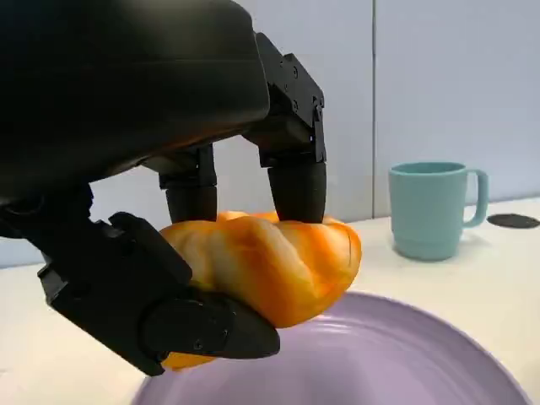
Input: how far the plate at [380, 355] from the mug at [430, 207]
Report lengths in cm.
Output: About 16.1 cm
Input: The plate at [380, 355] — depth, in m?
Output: About 0.214 m
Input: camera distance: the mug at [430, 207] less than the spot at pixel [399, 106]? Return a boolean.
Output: True
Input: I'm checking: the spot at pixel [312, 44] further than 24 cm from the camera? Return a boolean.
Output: True
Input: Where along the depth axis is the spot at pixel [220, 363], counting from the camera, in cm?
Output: About 22.0 cm
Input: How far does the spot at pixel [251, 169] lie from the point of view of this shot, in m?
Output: About 0.427 m
